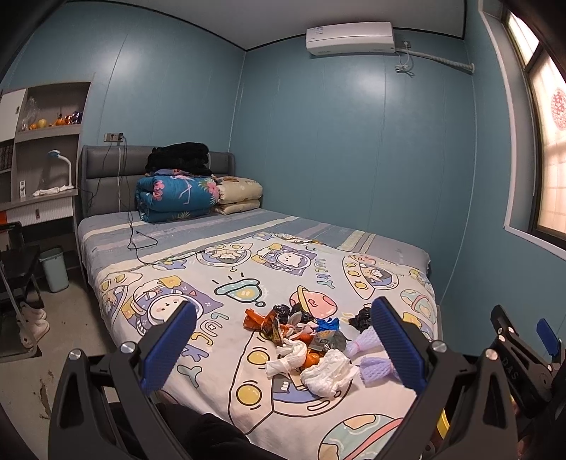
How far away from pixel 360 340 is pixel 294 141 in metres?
2.04

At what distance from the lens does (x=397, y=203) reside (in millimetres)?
1637

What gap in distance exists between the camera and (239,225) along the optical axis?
63.98 inches

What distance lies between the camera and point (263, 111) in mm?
2198

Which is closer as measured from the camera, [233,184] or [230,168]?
[233,184]

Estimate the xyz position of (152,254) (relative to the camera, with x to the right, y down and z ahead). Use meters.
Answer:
(-0.642, 0.070, 0.928)

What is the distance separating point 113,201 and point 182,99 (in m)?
1.29

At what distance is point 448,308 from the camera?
1246 millimetres

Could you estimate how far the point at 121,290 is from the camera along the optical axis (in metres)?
0.56

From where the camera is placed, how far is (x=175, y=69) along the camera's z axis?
5.116 feet

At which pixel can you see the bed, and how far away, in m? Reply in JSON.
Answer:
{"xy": [219, 276], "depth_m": 0.754}

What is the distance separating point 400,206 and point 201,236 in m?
1.56

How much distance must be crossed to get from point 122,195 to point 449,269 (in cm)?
287.9

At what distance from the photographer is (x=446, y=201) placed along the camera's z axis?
138.5 centimetres

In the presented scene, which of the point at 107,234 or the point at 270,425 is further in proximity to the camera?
the point at 107,234

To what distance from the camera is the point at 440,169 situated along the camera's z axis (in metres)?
1.36

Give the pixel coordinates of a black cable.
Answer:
[142, 244]

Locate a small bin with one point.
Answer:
(55, 269)

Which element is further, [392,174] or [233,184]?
[233,184]

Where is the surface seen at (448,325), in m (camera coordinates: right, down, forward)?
(1.154, 0.593, 1.112)
